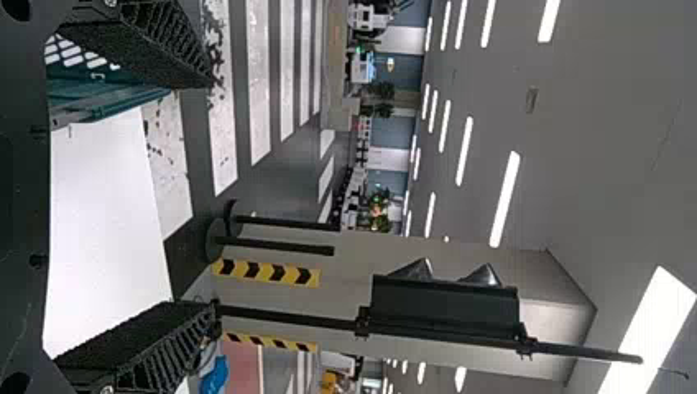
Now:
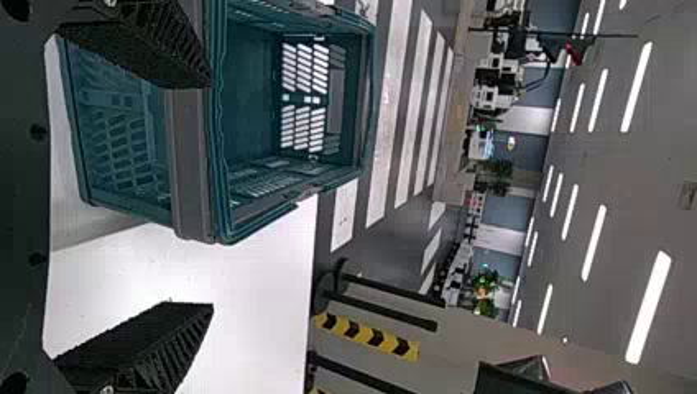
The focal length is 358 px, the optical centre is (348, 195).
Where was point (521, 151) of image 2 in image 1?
[400, 72]
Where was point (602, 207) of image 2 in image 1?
[469, 119]
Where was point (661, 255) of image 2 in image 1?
[513, 154]
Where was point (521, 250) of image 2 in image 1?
[408, 166]
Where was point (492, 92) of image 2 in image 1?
[368, 11]
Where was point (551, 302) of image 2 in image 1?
[435, 209]
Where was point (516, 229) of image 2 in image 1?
[402, 147]
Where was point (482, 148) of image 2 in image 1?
[364, 71]
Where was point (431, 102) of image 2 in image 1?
[306, 24]
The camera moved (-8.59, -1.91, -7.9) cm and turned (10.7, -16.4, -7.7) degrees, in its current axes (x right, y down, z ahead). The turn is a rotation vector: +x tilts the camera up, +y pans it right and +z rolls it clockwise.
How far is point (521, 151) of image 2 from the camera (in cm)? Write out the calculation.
Same point in image 1: (400, 72)
Lens distortion: small
With the camera's turn undone = (400, 72) rotated by (-10.7, 16.4, 7.7) degrees = (520, 151)
Shift in x = 520 − 521 = -1 px, too small to triangulate
Estimated depth ≈ 1318.1 cm
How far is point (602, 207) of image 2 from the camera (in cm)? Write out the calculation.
Same point in image 1: (469, 119)
Lens distortion: small
With the camera's turn undone = (469, 119) rotated by (-10.7, 16.4, 7.7) degrees = (602, 207)
Shift in x = 602 − 602 = 0 px, too small to triangulate
Estimated depth ≈ 554.3 cm
